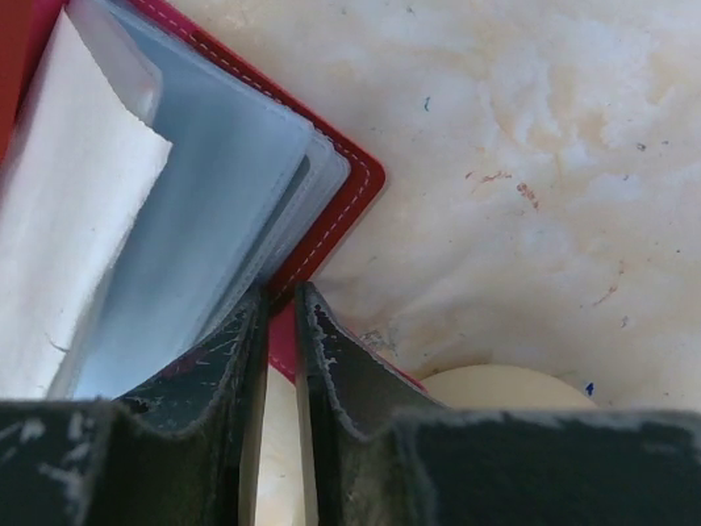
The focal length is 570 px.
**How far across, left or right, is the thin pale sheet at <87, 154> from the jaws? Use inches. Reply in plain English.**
1.1in left, approximately.

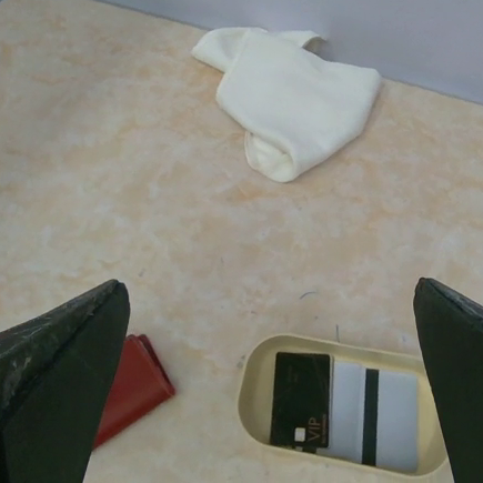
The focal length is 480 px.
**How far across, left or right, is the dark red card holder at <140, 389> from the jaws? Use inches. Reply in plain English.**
5.1in left, approximately.

